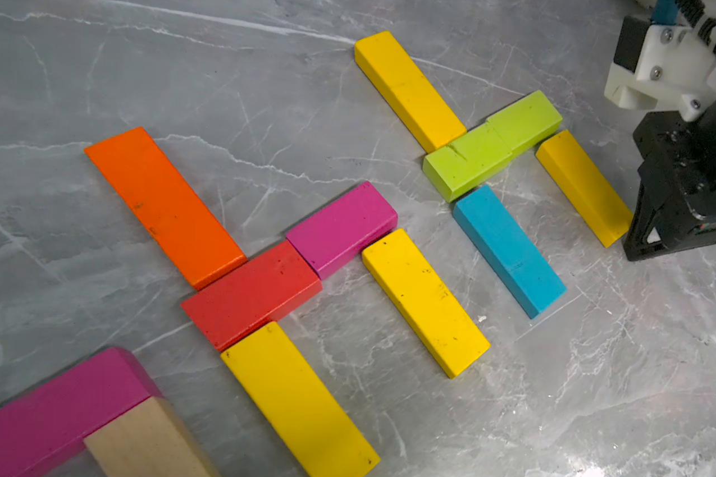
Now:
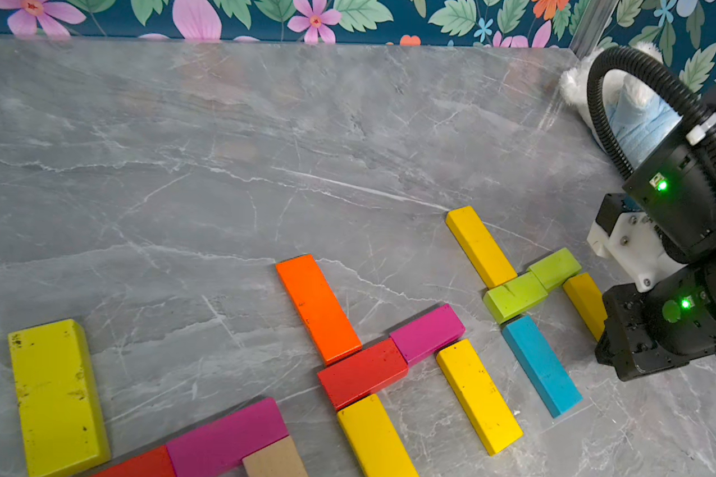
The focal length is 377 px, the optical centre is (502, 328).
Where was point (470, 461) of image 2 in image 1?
[425, 389]
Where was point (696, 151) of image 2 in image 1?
moved
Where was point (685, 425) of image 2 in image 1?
[697, 305]
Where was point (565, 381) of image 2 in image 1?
[543, 270]
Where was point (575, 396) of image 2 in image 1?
[558, 287]
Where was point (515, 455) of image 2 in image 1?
[484, 373]
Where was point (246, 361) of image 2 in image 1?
[74, 299]
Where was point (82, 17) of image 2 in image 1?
out of view
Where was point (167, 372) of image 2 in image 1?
out of view
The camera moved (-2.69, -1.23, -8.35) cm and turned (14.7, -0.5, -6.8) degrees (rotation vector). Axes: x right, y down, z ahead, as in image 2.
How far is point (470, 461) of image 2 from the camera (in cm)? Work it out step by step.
In image 1: (425, 389)
Lens distortion: small, but non-square pixels can throw off triangulation
Depth ~ 29.7 cm
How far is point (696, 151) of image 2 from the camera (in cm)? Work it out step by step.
In image 1: it moved, so can't triangulate
Depth ~ 19.7 cm
